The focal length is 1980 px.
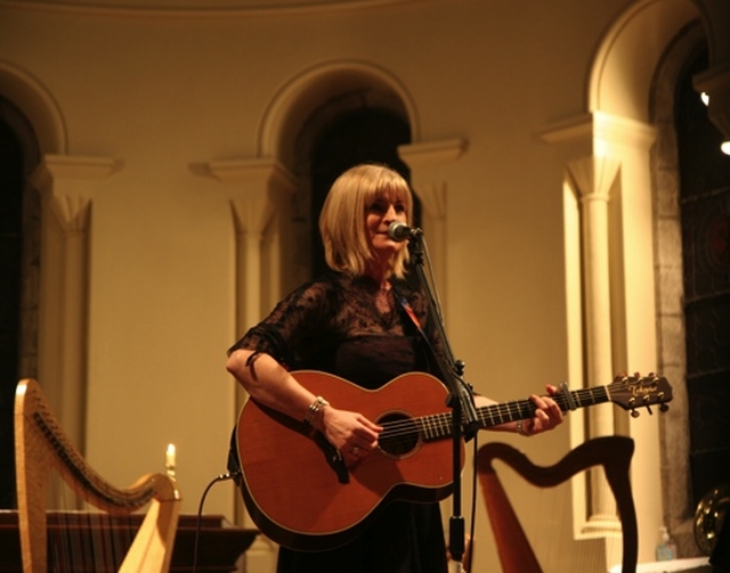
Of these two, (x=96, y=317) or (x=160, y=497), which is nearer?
(x=160, y=497)

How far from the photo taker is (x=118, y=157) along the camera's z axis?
11.7 meters

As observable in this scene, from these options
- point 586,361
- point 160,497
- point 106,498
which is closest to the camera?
point 106,498

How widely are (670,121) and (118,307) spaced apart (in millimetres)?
3352

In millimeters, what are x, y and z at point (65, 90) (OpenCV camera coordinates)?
(-1779, -1166, 11750)

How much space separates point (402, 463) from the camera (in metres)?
5.55

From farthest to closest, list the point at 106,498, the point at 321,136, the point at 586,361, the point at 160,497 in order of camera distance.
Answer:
the point at 321,136
the point at 586,361
the point at 160,497
the point at 106,498

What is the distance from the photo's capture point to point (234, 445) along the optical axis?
18.6ft

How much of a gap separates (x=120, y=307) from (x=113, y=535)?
171 inches

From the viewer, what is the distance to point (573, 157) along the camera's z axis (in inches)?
416

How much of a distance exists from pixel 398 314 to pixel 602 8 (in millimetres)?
5212

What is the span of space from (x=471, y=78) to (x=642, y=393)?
579 cm

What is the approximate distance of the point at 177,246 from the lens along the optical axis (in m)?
11.6

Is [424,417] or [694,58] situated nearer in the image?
[424,417]

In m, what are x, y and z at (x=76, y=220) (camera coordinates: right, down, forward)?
(-1.69, -0.39, 11.63)

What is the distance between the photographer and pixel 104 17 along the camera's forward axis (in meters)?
11.8

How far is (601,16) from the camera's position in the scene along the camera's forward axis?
1059 cm

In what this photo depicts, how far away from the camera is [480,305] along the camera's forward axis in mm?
10851

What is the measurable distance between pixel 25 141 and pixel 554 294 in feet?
12.4

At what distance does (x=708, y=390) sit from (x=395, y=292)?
5.01 m

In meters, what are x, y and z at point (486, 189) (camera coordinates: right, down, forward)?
(0.67, -0.54, 10.97)

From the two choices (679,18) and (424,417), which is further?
(679,18)

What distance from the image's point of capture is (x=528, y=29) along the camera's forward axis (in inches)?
433
